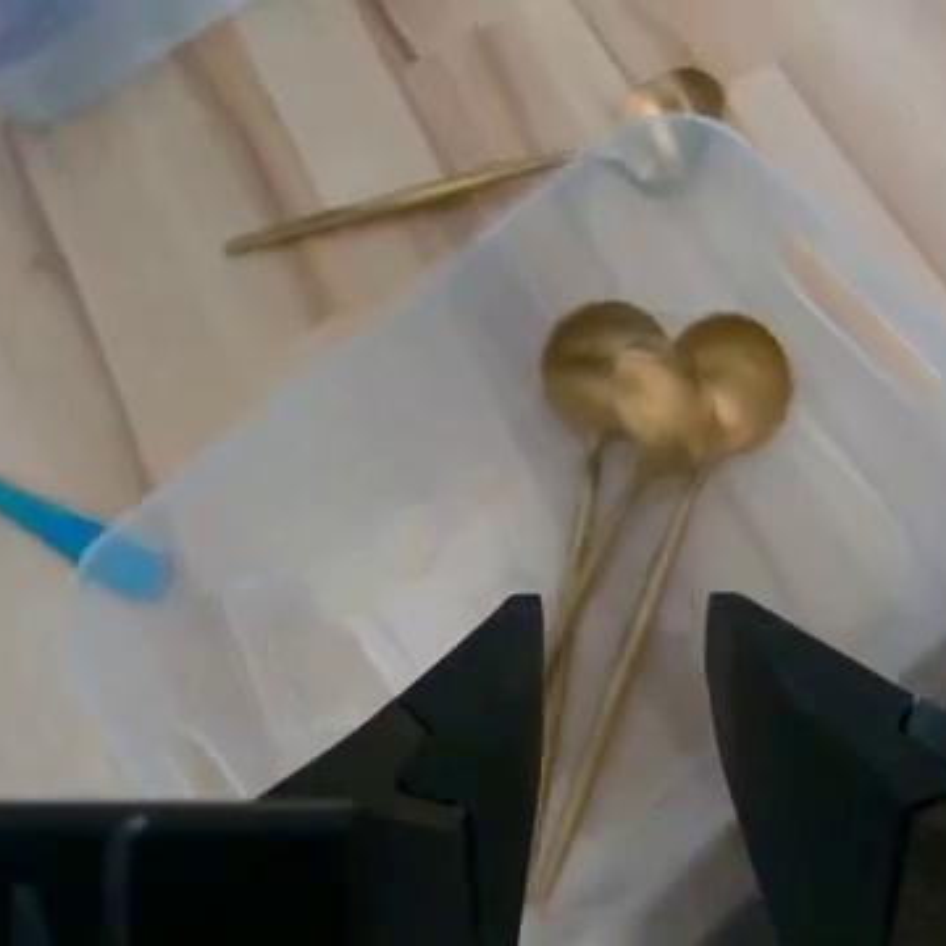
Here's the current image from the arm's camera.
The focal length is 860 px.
Operator: Tell me which way, left or right, the TCP should go for the teal handle.
A) right
B) left
Robot: B
Operator: how far the gold spoon located at 681,93 from gripper fingers
A) 35.9 cm
B) 14.0 cm
C) 22.4 cm
D) 57.5 cm
Robot: C
Operator: What forward advance puts the fingertips level with the teal handle?
A) 32.8 cm
B) 15.0 cm
C) 71.6 cm
D) 156.1 cm
Robot: B
